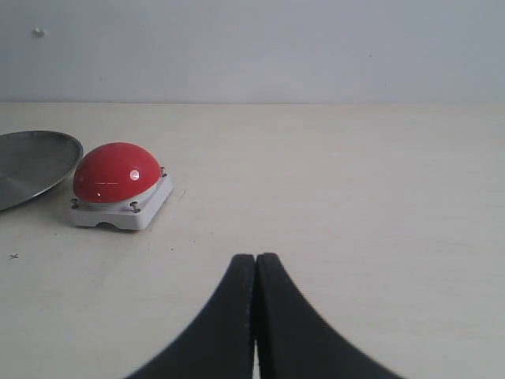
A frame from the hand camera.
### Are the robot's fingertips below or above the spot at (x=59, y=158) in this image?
below

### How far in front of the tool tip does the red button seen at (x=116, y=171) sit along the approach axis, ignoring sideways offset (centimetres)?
27.4

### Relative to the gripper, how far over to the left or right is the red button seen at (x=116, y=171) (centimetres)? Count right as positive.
-13.6

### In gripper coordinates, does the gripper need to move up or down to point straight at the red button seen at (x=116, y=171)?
down

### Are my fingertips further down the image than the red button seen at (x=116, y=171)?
yes

